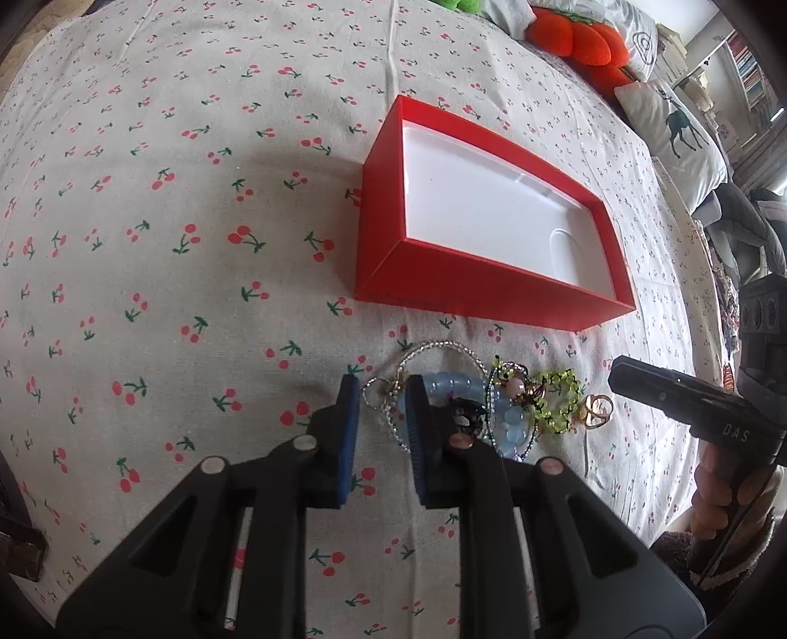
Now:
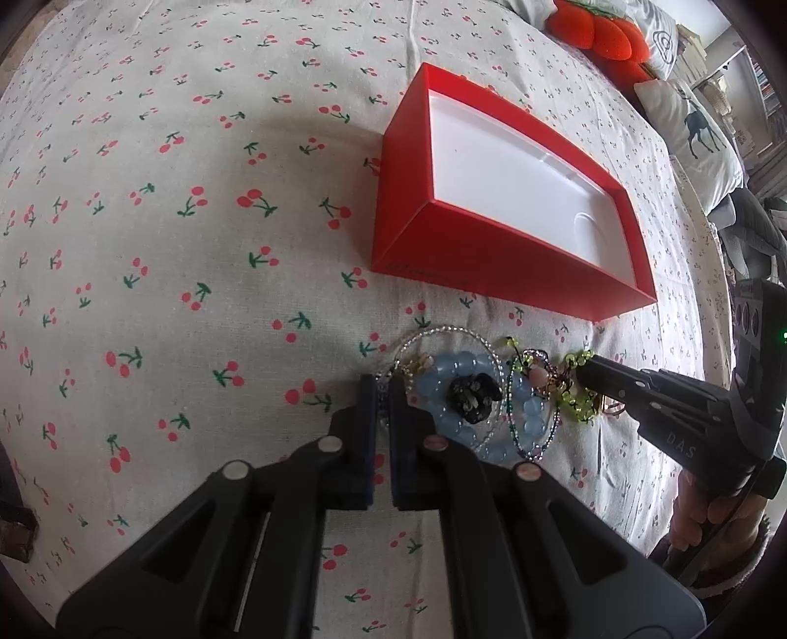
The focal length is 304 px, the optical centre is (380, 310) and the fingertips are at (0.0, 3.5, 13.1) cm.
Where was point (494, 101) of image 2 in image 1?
[468, 127]
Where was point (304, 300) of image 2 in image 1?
[293, 329]
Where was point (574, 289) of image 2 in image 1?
[551, 306]
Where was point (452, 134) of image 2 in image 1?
[428, 163]
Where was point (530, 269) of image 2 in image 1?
[504, 291]
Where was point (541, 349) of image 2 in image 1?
[519, 363]
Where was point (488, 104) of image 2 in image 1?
[462, 130]
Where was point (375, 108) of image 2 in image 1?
[355, 138]
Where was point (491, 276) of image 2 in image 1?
[469, 298]
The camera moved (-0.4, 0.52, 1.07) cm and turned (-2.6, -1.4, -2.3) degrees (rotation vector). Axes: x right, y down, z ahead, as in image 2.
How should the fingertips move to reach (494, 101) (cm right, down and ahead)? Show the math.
In image 1: (468, 127)
Lens distortion: too large to triangulate
Depth by eye ≈ 12.4 cm
Right of the camera ≈ 6.0 cm
Down from the camera ≈ -11.0 cm
Offset = (right, down, depth) − fingertips = (6.0, -11.0, 12.4) − (0.0, 3.5, 13.1) = (6.0, -14.5, -0.7) cm
Is that point where the fingertips would close? no
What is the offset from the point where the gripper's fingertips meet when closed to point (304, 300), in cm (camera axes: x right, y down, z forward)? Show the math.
In image 1: (293, 329)
Lens distortion: too large to triangulate
Depth by eye ≈ 11.8 cm
Right of the camera = (x − centre x) × depth ÷ focal length = (304 − 380) × 11.8 ÷ 304 = -3.0 cm
Down from the camera = (y − centre y) × depth ÷ focal length = (300 − 310) × 11.8 ÷ 304 = -0.4 cm
Offset = (right, down, depth) − fingertips = (-3.0, -0.4, 11.8) − (0.0, 3.5, 13.1) = (-3.0, -3.9, -1.3) cm
Is that point where the fingertips would close? no
